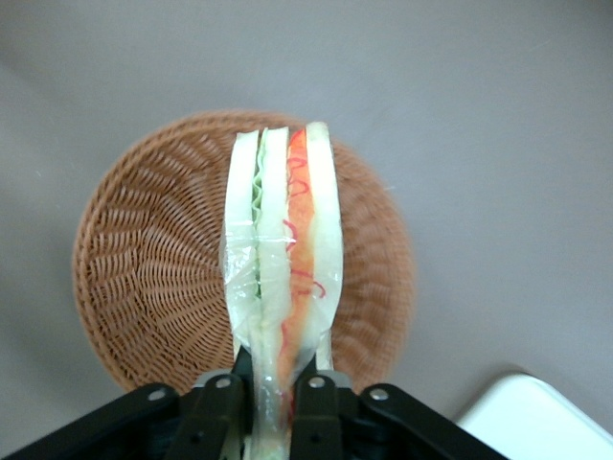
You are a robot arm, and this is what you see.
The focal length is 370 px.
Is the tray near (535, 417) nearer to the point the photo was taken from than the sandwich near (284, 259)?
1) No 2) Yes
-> 1)
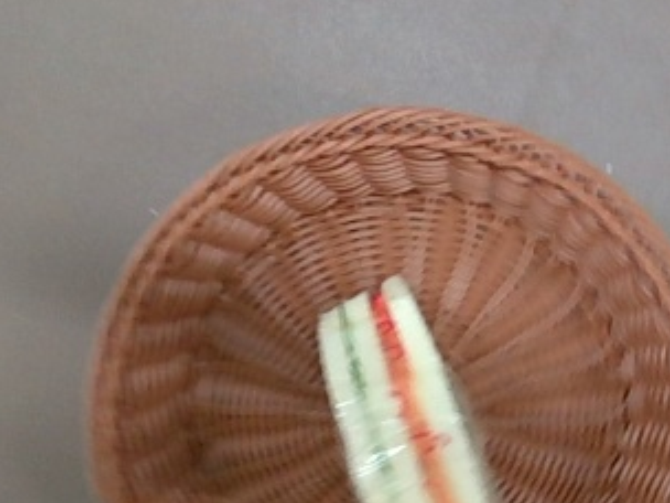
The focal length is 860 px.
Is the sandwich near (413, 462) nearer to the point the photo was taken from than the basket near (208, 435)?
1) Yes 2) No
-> 1)
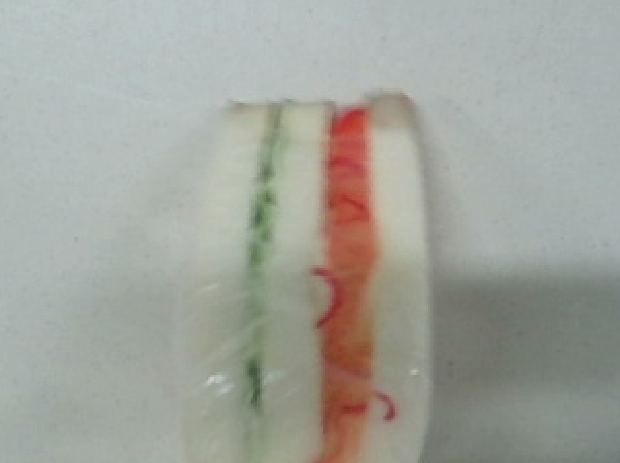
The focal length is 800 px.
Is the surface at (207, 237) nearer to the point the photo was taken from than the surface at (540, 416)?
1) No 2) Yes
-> 2)
